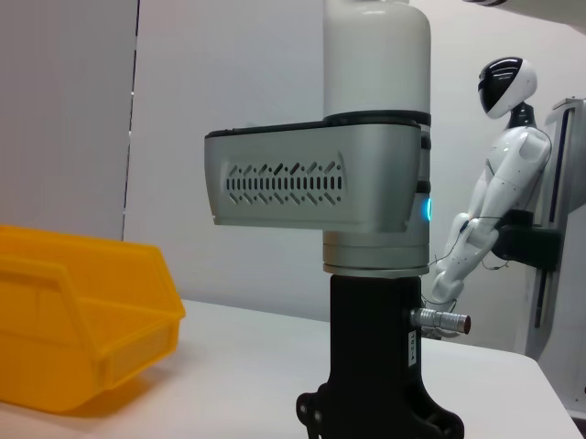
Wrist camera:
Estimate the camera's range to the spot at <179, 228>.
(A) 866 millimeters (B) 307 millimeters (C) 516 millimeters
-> (A)
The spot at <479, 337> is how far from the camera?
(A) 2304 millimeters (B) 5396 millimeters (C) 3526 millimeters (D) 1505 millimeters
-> (A)
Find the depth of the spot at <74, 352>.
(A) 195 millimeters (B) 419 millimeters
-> (B)
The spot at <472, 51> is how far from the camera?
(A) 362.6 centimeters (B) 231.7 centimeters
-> (B)
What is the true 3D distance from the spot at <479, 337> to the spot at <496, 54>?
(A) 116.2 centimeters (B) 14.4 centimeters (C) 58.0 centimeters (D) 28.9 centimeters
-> (A)
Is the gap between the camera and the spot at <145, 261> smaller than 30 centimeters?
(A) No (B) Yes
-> (A)
